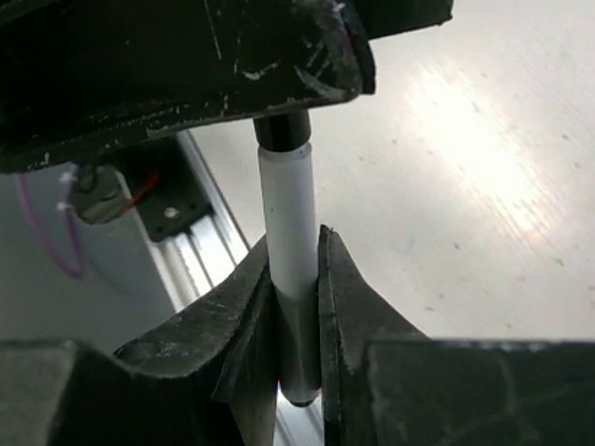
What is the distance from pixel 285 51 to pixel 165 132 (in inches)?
1.11

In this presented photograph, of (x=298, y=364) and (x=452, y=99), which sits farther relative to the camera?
(x=452, y=99)

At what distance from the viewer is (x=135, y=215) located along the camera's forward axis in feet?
1.923

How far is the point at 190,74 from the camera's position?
0.074 m

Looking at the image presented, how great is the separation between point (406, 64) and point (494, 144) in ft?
0.371

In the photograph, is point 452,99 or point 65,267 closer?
point 452,99

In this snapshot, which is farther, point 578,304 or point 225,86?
point 578,304

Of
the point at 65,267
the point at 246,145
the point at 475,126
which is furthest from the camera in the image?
the point at 65,267

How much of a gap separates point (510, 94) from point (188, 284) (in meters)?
0.340

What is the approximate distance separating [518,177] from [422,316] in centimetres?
14.0

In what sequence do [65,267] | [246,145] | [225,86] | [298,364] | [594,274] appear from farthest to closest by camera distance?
[65,267] > [246,145] > [594,274] > [298,364] > [225,86]

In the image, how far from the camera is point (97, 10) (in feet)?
0.252

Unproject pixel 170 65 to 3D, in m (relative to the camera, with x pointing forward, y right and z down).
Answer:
(0.075, -0.017, -0.021)

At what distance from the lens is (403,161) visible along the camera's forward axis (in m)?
0.499

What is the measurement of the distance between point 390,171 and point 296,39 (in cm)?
44.9

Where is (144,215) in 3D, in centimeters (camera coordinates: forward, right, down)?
(57.4, -15.2, -0.9)

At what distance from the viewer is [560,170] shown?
1.475ft

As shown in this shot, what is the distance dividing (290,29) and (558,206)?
1.438 feet

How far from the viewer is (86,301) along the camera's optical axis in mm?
587

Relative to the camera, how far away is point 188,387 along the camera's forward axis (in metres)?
0.050

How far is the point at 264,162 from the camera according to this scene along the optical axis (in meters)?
0.096

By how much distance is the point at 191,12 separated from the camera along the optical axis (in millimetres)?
67

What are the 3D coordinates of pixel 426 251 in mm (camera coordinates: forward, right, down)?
(477, 108, 23)
